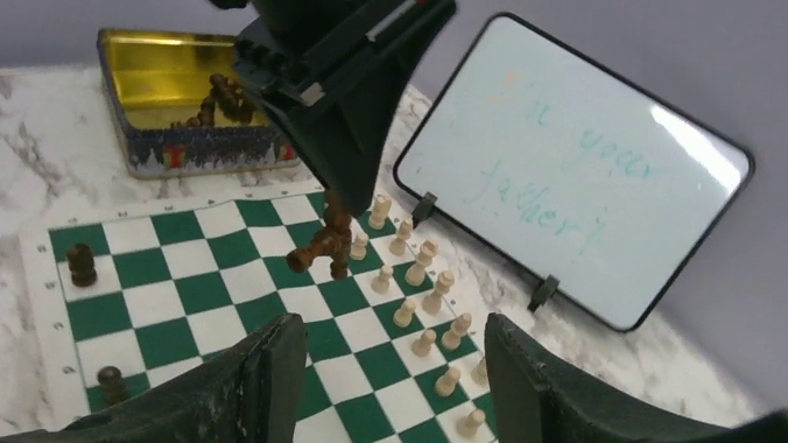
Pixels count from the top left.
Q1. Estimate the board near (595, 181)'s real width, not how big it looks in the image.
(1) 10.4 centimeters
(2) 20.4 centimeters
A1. (2)

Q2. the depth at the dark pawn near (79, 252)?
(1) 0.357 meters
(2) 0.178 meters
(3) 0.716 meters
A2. (1)

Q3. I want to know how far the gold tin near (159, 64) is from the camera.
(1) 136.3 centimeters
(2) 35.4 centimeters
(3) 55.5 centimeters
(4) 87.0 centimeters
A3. (3)

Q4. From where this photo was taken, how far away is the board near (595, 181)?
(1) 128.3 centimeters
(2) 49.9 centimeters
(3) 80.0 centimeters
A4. (2)

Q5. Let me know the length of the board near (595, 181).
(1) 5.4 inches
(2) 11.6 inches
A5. (2)

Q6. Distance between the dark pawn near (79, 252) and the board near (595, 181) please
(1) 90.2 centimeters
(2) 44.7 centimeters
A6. (2)

